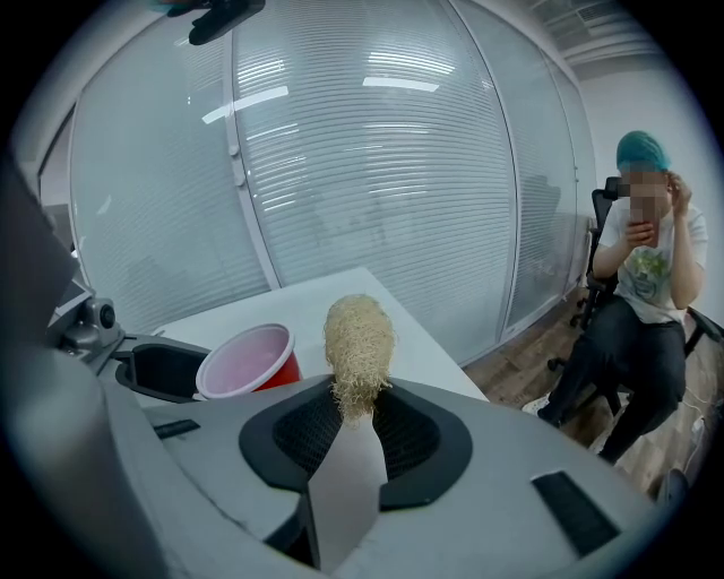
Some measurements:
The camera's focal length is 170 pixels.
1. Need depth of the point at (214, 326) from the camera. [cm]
32.5 centimetres
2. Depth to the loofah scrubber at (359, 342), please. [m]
0.099 metres
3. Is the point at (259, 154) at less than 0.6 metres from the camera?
Yes
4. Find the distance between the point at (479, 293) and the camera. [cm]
71.6 centimetres
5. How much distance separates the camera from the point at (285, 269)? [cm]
49.2 centimetres
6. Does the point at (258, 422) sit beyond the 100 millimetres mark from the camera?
No
